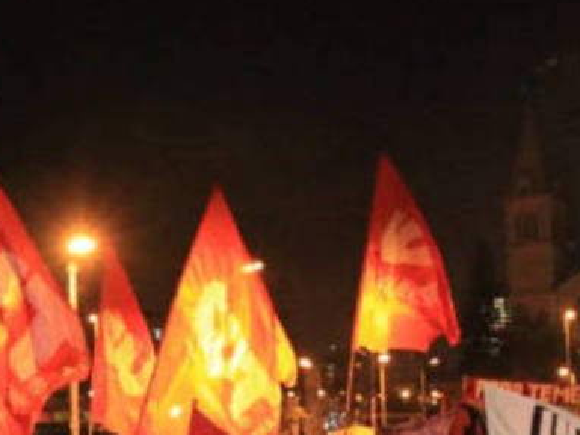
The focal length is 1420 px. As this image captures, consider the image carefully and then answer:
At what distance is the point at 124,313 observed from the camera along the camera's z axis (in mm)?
17615

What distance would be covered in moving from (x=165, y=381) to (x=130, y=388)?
89.5 inches

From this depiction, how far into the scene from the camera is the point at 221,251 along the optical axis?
16244 millimetres

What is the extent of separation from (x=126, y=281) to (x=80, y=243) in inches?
168

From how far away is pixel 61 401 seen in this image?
56058 millimetres

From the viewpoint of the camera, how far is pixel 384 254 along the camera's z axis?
1732cm

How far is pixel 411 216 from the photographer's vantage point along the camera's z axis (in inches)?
687

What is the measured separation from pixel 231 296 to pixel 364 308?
1.91 meters

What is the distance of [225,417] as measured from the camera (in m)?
15.5

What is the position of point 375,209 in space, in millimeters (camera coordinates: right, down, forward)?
(1042, -100, 17334)

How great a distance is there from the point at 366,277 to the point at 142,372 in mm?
2967

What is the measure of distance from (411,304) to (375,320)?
525mm

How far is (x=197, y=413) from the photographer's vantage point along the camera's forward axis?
34.8 ft

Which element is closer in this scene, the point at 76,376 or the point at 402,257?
the point at 76,376

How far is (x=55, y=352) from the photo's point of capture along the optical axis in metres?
11.9

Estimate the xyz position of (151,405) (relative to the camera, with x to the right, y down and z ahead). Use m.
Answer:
(-1.45, 1.99, 15.12)

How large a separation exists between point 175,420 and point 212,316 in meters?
1.22

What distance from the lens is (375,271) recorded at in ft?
56.8

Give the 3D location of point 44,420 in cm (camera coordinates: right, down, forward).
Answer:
(-885, 736, 5204)
